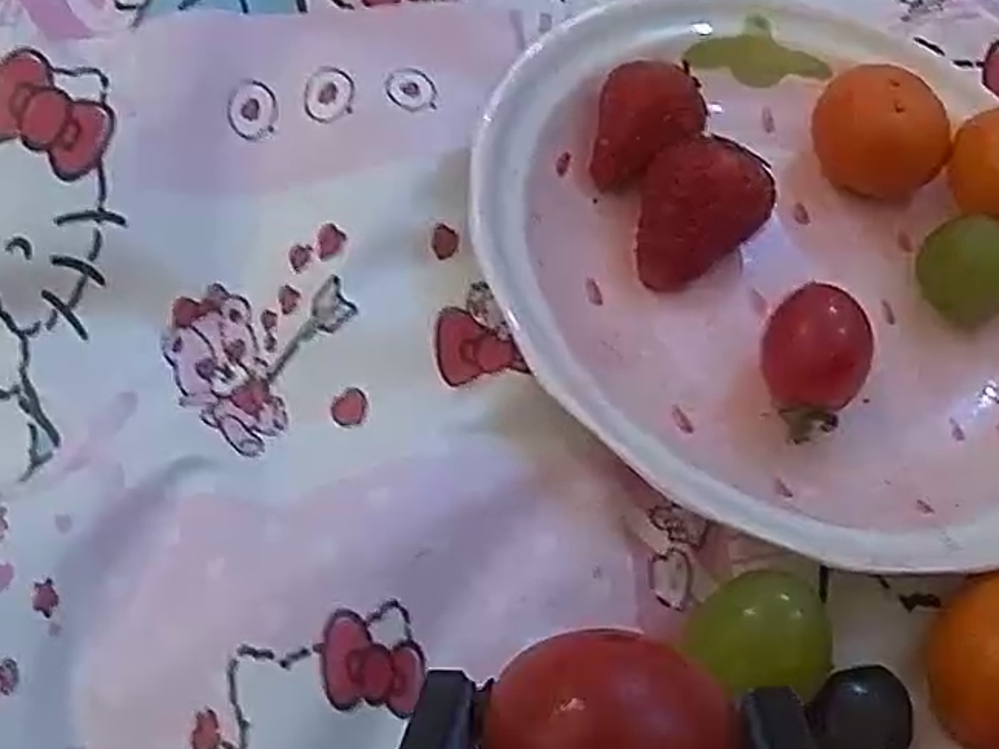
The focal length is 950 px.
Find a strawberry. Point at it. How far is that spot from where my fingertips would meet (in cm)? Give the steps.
Where the fingertips would meet: at (603, 713), depth: about 13.1 cm
Strawberry: at (705, 190), depth: about 23.9 cm
Ahead = object depth - fingertip depth = 23.9 - 13.1 = 10.8 cm
Right of the fingertips: about 2.6 cm
Down from the fingertips: about -10.7 cm
Distance = sqrt(ahead^2 + right^2 + down^2) = sqrt(10.8^2 + 2.6^2 + (-10.7)^2) = 15.4 cm
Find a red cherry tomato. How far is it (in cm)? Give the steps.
Location: (611, 740)
Opposite edges: (481, 744), (740, 744)
Apparent size = 740 - 481 = 259 px
Physical size: about 3.1 cm
Depth = focal length * physical size / apparent size = 950 * 3.1 / 259 = 11.4 cm
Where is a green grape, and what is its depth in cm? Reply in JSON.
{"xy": [756, 629], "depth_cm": 19.0}
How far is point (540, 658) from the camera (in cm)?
11.3
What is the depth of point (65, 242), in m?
0.20
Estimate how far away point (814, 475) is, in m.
0.23
